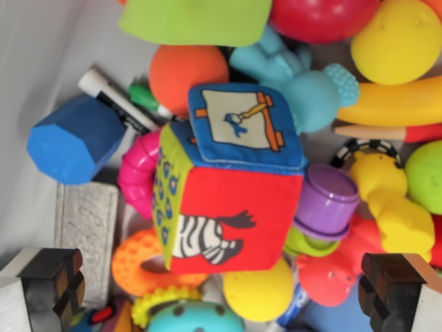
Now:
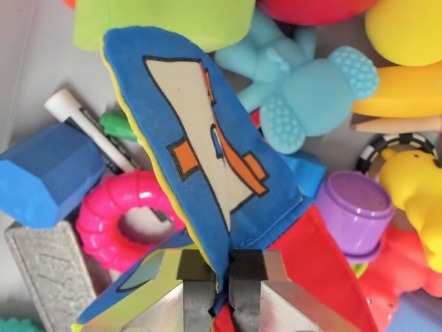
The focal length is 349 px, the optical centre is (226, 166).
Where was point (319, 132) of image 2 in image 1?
[311, 129]
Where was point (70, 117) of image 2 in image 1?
[101, 91]
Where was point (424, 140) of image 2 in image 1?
[390, 146]
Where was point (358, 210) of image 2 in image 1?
[331, 195]
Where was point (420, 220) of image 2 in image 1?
[378, 208]
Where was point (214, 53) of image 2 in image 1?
[230, 55]
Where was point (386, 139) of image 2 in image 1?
[358, 142]
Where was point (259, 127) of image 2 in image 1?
hidden
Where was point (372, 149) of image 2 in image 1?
[346, 150]
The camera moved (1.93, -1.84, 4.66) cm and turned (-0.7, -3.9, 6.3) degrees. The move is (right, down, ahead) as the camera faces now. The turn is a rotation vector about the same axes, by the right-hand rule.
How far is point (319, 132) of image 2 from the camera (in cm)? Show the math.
Same point in image 1: (311, 129)
Lens distortion: small
With the camera's turn undone = (311, 129) rotated by (0.7, 3.9, -6.3) degrees = (332, 113)
Parallax in y = 113 - 132 = -19 px
Pixels from centre = 113 - 166 = -53 px
Depth = (focal length * move down - pixels from centre * move ahead) / parallax = (349 * (-1.84) - (-53) * 4.66) / (-19) = (-642.16 - (-246.98)) / (-19) = -395.18 / (-19) = 20.8 cm
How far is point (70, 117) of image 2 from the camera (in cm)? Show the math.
Same point in image 1: (101, 91)
Lens distortion: small
With the camera's turn undone = (101, 91) rotated by (0.7, 3.9, -6.3) degrees = (119, 101)
Parallax in x = 119 - 70 = 49 px
Pixels from centre = 119 - 226 = -107 px
Depth = (focal length * move right - pixels from centre * move ahead) / parallax = (349 * 1.93 - (-107) * 4.66) / 49 = (673.57 - (-498.62)) / 49 = 1172.19 / 49 = 23.9 cm
